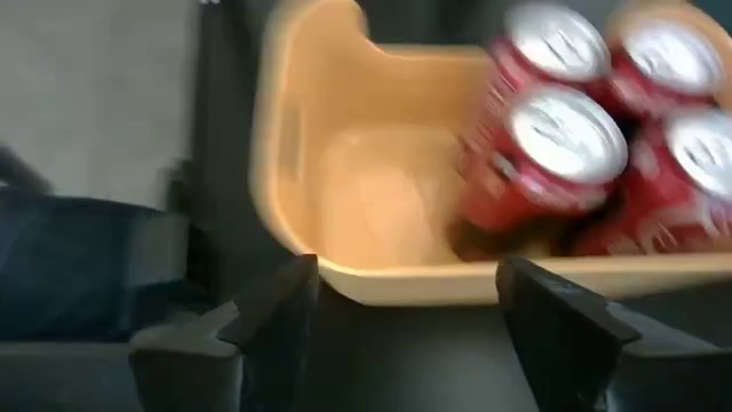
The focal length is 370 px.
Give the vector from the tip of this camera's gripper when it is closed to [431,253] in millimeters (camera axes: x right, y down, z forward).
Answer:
(34, 15, 167)

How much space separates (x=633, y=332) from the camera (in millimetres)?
63

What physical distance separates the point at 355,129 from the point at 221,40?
0.588ft

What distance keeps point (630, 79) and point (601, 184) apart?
66 mm

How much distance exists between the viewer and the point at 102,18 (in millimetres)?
368

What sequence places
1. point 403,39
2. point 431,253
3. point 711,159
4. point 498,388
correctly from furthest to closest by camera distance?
point 403,39
point 431,253
point 498,388
point 711,159

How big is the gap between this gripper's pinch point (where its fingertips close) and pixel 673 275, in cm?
13.1

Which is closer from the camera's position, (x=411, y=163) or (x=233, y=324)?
(x=233, y=324)

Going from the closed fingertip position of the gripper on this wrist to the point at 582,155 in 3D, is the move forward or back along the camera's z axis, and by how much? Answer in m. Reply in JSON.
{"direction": "forward", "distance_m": 0.068}

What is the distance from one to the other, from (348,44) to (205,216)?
16.2cm

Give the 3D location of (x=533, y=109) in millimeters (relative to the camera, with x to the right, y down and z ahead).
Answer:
(82, -50, 187)

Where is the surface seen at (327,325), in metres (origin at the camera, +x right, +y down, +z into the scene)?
(-0.029, 0.079, 0.249)

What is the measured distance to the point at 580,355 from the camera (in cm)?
6.9

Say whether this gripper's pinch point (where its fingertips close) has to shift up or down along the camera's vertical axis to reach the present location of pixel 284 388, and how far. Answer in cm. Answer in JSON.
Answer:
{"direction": "down", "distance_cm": 2.1}

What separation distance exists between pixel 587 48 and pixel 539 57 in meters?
0.028

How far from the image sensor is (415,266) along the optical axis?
0.886 ft

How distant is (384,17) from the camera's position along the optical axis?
404 millimetres

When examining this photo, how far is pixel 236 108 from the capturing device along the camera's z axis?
1.082 feet

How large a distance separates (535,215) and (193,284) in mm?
210

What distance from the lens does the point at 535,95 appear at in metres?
0.191

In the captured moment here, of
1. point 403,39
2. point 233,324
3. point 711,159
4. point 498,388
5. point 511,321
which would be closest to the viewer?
point 233,324

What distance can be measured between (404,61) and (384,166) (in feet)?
0.275

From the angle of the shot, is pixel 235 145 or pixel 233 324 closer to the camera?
pixel 233 324

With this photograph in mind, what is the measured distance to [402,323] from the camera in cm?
25.4

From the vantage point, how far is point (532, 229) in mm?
223

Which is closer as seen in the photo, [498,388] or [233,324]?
[233,324]

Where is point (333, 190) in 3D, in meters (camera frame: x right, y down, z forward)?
(-0.030, -0.014, 0.295)
